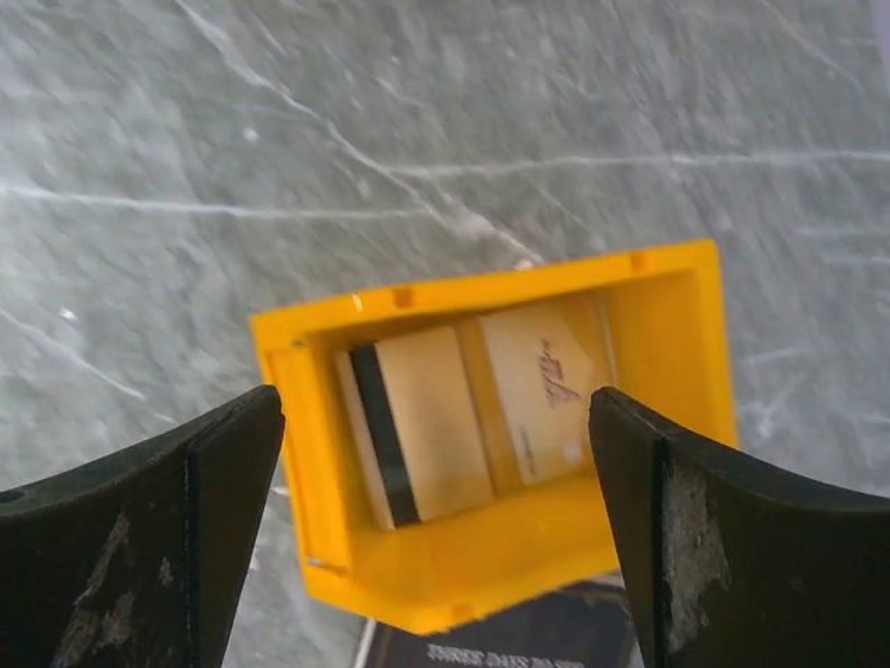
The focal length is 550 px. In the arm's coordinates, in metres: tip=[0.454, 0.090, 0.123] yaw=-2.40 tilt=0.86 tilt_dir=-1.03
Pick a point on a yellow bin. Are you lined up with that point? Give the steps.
Yellow bin: pixel (431, 576)
Going straight down, the gripper lands at: (396, 357)
Offset right in the image ≈ 0.009 m
Offset up in the image ≈ -0.081 m
Image right, in the arm's axes = (cos(yaw), sin(yaw)) = (cos(-2.40), sin(-2.40)) = (-0.737, -0.675)
Image up, in the arm's axes = (-sin(yaw), cos(yaw)) = (0.675, -0.737)
Move = offset right × image right + offset up × image up = 0.009 × (-0.737, -0.675) + (-0.081) × (0.675, -0.737) = (-0.061, 0.054) m
Target = tip + move = (0.454, 0.090) + (-0.061, 0.054) = (0.393, 0.144) m
Length of the move = √((-0.061)² + 0.054²) = 0.081 m
Lined up (within 0.02 m)? 0.081 ≥ 0.02, so no
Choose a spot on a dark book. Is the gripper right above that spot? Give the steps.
Dark book: pixel (576, 626)
Going straight down, the gripper lands at: (396, 357)
Offset right in the image ≈ 0.093 m
Offset up in the image ≈ -0.141 m
Image right, in the arm's axes = (cos(yaw), sin(yaw)) = (cos(-2.40), sin(-2.40)) = (-0.737, -0.675)
Image up, in the arm's axes = (-sin(yaw), cos(yaw)) = (0.675, -0.737)
Move = offset right × image right + offset up × image up = 0.093 × (-0.737, -0.675) + (-0.141) × (0.675, -0.737) = (-0.164, 0.041) m
Target = tip + move = (0.454, 0.090) + (-0.164, 0.041) = (0.290, 0.131) m
Length of the move = √((-0.164)² + 0.041²) = 0.169 m
Lined up (within 0.02 m)? 0.169 ≥ 0.02, so no
